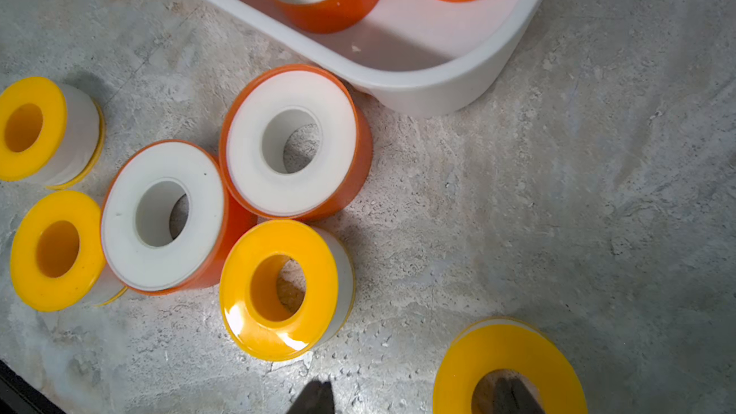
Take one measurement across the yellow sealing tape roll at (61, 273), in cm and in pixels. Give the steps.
True size ≈ 5.8 cm
Edge pixels: (42, 199), (74, 304)
Apparent size = √((74 - 42)² + (304 - 199)²) = 110 px
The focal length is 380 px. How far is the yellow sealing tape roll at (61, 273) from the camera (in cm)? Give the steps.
Depth = focal length × true size / apparent size = 380 × 5.8 / 110 = 20.0 cm
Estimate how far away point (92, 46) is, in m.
0.24
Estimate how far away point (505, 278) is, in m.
0.17
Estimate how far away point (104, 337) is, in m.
0.21
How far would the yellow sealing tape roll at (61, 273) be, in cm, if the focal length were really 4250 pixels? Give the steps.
Depth = focal length × true size / apparent size = 4250 × 5.8 / 110 = 224.1 cm
